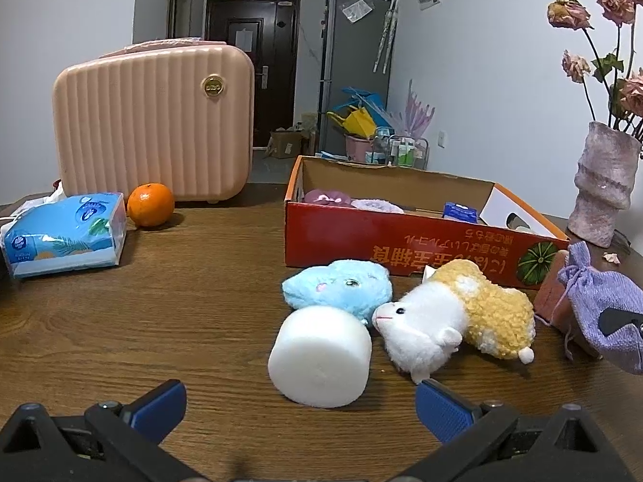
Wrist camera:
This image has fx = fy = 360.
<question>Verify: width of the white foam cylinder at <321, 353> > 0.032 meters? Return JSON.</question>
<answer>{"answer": true}</answer>
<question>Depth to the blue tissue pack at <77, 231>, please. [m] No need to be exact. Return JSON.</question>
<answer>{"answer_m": 0.32}</answer>
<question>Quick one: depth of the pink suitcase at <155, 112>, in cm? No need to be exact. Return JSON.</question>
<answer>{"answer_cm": 42}</answer>
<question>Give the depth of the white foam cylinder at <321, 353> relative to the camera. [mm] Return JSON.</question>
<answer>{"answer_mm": 195}</answer>
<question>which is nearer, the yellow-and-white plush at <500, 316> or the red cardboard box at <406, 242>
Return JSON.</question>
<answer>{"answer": "yellow-and-white plush"}</answer>
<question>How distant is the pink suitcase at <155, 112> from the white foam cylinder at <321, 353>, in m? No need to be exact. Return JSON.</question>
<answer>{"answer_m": 0.42}</answer>
